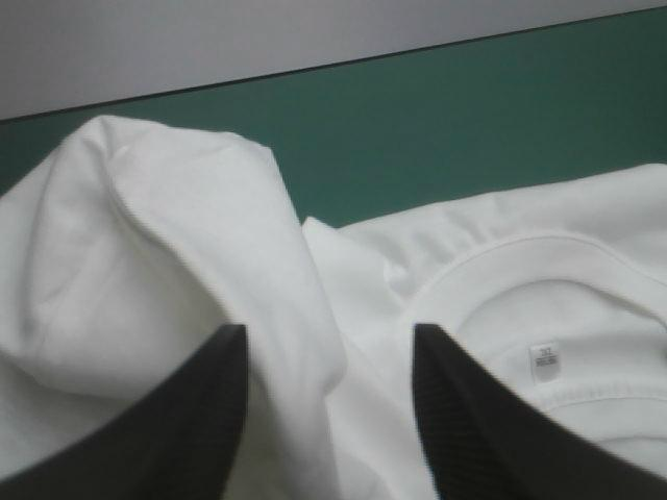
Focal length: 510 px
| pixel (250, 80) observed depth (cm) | 27 |
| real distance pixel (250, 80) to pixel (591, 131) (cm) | 20 |
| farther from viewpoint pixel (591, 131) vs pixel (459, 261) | pixel (591, 131) |
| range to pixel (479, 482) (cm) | 7 |
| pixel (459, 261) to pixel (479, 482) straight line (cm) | 17 |
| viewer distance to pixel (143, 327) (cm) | 13 |
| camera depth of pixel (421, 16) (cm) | 32 |
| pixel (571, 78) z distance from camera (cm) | 32 |
